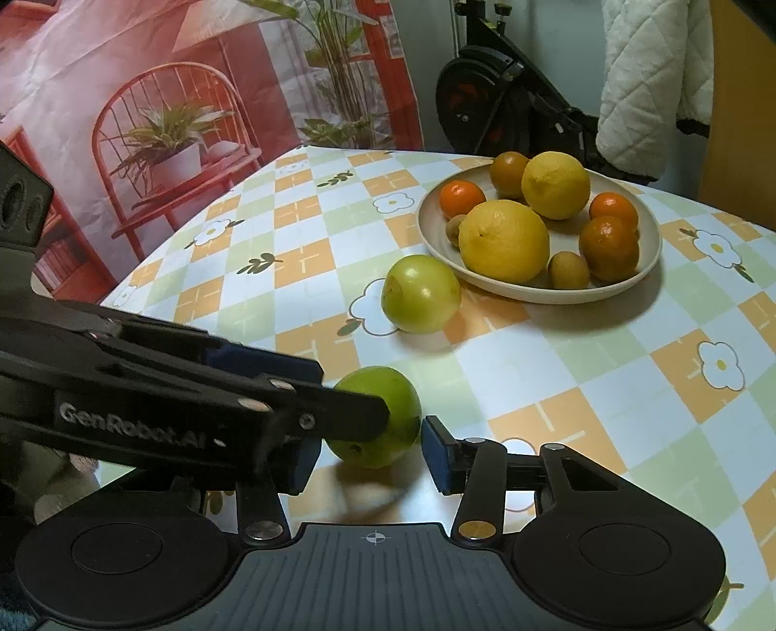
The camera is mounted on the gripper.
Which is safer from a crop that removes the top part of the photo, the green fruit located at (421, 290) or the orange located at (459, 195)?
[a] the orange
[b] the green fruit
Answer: b
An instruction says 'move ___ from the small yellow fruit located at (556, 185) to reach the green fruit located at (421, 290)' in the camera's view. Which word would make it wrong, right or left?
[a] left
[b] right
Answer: b
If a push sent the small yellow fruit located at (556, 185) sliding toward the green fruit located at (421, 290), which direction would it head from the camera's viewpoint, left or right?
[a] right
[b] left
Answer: b
